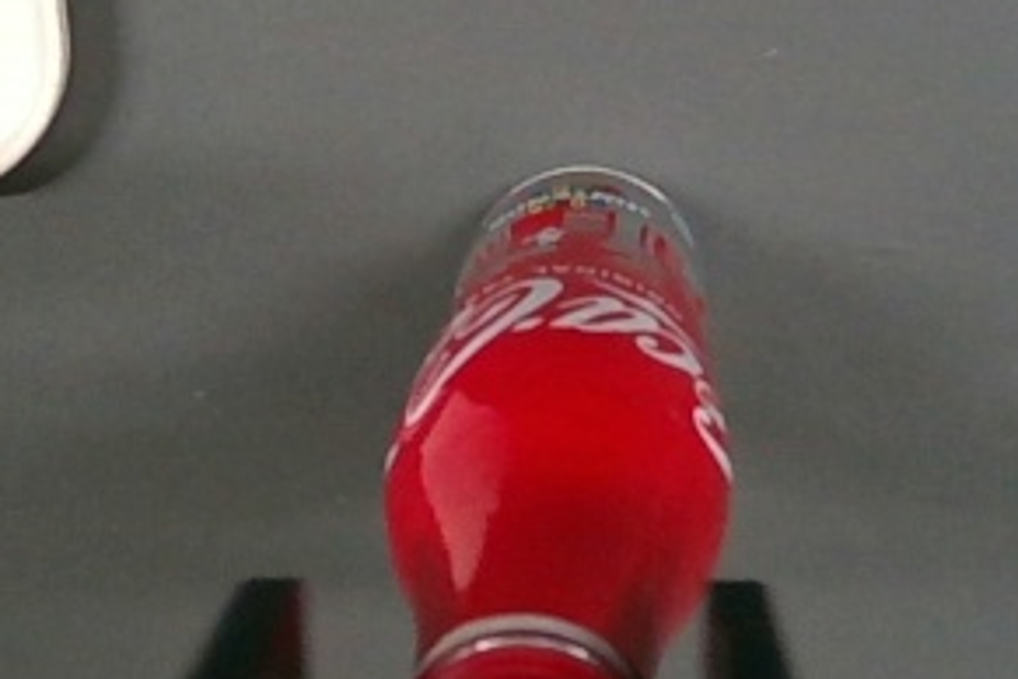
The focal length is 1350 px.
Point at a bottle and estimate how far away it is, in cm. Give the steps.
Location: (557, 491)
Endpoints: (398, 563), (713, 570)
Size in the image = √((713 - 398)² + (570 - 563)²) = 315 px
True size ≈ 3.9 cm
Depth = focal length · true size / size in the image = 1350 · 3.9 / 315 = 16.7 cm
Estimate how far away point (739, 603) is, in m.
0.141
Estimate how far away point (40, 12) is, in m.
0.284
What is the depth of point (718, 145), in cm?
29.0
